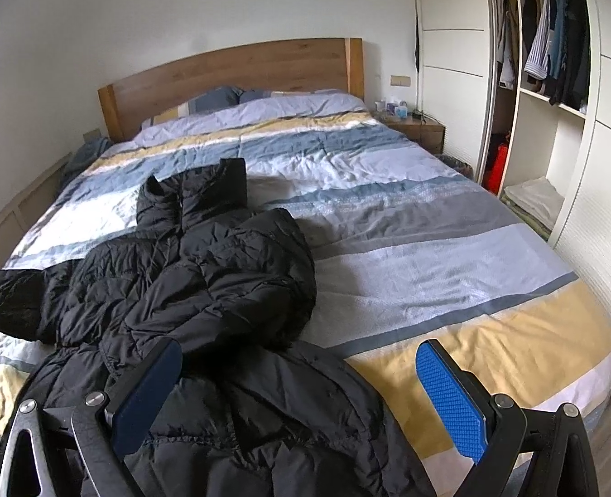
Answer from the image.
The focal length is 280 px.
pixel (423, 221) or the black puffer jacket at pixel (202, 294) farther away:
Pixel (423, 221)
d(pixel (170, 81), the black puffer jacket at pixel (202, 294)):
175.2 cm
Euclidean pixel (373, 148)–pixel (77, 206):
117.3 cm
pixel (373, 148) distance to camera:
95.4 cm
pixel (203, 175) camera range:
68.5 cm
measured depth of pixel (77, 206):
82.6 cm
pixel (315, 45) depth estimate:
147.3 cm
